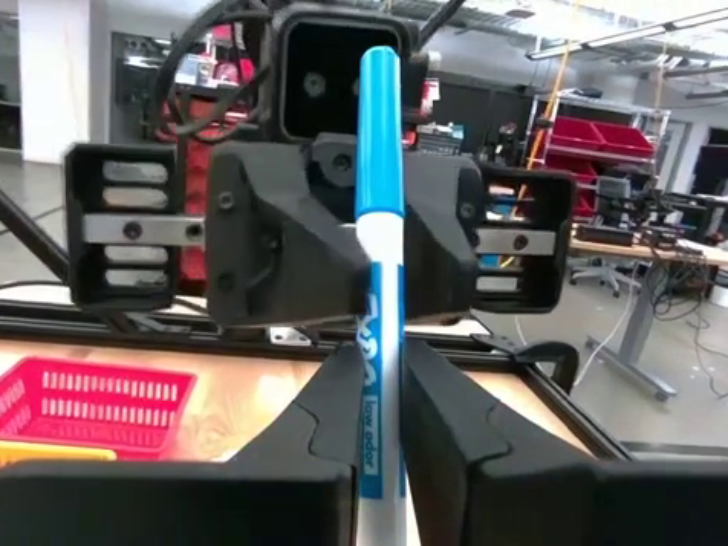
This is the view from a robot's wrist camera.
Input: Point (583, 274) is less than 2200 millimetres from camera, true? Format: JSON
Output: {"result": false}
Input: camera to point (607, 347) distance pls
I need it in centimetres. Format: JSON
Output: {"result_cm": 293.4}
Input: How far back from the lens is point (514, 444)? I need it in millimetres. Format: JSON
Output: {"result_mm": 63}
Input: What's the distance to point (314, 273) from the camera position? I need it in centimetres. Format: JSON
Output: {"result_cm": 11.6}
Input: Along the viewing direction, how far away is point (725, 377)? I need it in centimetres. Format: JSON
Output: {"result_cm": 295.5}
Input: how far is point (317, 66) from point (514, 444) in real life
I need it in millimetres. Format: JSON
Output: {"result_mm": 157}
